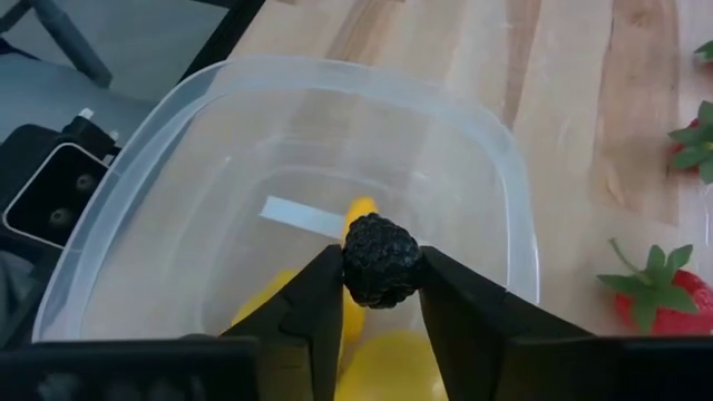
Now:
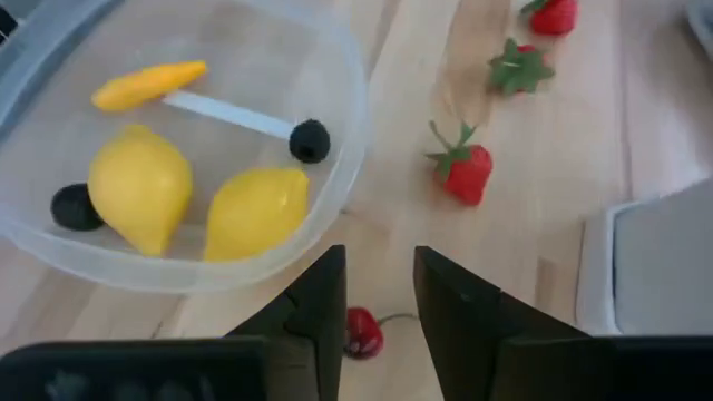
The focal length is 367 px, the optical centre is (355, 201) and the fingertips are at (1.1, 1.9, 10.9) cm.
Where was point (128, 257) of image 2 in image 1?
out of view
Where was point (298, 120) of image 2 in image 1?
[420, 243]
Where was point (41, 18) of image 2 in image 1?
[138, 138]
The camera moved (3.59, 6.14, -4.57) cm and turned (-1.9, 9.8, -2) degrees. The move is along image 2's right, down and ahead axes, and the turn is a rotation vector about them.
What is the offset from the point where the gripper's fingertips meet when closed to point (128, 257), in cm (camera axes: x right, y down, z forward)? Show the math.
In image 1: out of view, so can't triangulate
Estimated depth ≈ 14.1 cm
Right of the camera = (x - centre x) × depth / focal length = (128 - 355) × 14.1 / 367 = -8.7 cm
Down from the camera = (y - centre y) × depth / focal length = (257 - 201) × 14.1 / 367 = 2.2 cm
Offset = (right, down, depth) - fingertips = (-8.7, 2.2, 14.1) - (1.1, 1.9, 10.9) = (-9.8, 0.3, 3.2) cm
Between the fingers? no
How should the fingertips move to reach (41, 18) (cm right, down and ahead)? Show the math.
In image 1: (138, 138)
Lens distortion: small
Corrected for the turn = (138, 138) rotated by (1.9, -9.8, 2) degrees = (44, 106)
Parallax in y = 106 - 18 = 88 px
Pixels from centre = 106 - 201 = -95 px
Depth = (focal length × move down - pixels from centre × move ahead) / parallax = (367 × 6.14 - (-95) × (-4.57)) / 88 = (2253.38 - 434.15) / 88 = 1819.23 / 88 = 20.7 cm
Right of the camera ≈ -17.9 cm
Down from the camera ≈ -10.4 cm
Offset = (right, down, depth) - fingertips = (-17.9, -10.4, 20.7) - (1.1, 1.9, 10.9) = (-19.0, -12.3, 9.8) cm
Between the fingers? no
